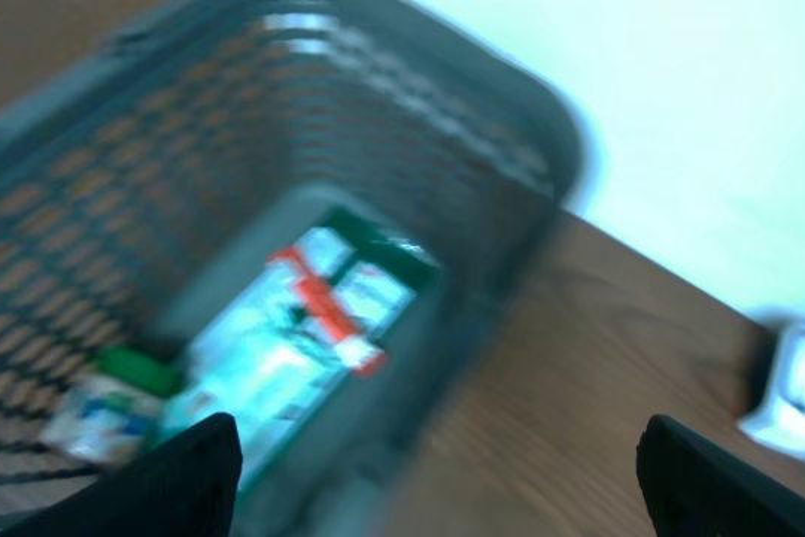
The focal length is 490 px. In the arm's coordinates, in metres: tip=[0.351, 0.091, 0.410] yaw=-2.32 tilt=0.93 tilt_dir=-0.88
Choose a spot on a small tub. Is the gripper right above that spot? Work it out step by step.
Small tub: pixel (97, 418)
Where the gripper would land: (375, 480)
Offset right in the picture ~ -0.205 m
Offset up in the picture ~ 0.047 m
Picture right, in the arm's axes = (cos(yaw), sin(yaw)) = (cos(-2.32), sin(-2.32)) = (-0.681, -0.732)
Picture up, in the arm's axes = (-sin(yaw), cos(yaw)) = (0.732, -0.681)
Move = offset right * picture right + offset up * picture up = -0.205 * (-0.681, -0.732) + 0.047 * (0.732, -0.681) = (0.174, 0.118) m
Target = tip + move = (0.351, 0.091) + (0.174, 0.118) = (0.525, 0.209) m
Distance to move = sqrt(0.174**2 + 0.118**2) = 0.210 m
Lined up (within 0.02 m)? 0.210 >= 0.02, so no
